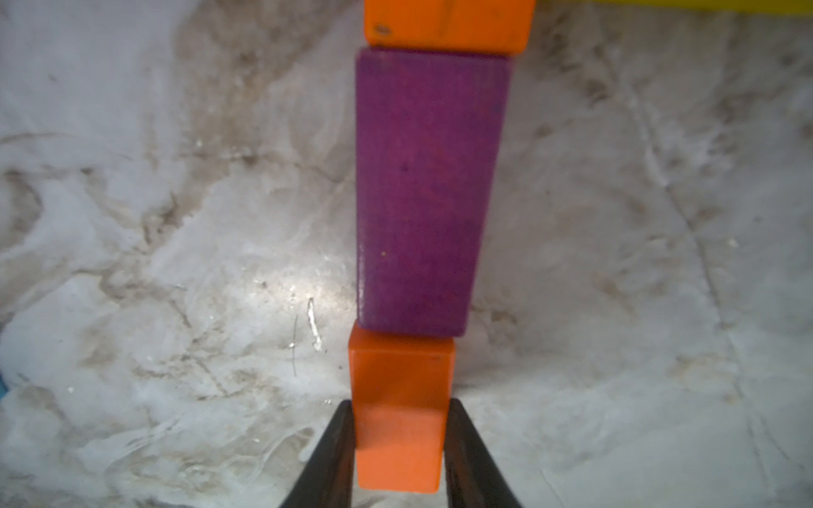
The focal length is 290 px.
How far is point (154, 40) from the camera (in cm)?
6.5
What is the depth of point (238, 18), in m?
0.062
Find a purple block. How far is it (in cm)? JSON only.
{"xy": [430, 99], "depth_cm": 5.3}
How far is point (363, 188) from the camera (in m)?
0.061
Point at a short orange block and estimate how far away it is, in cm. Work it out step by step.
Location: (402, 367)
Edge pixels: (352, 404), (446, 416)
Apparent size = sqrt((446 - 352)**2 + (416 - 404)**2) = 95 px
Physical size ~ 2.8 cm
Depth = focal length * physical size / apparent size = 290 * 2.8 / 95 = 8.5 cm
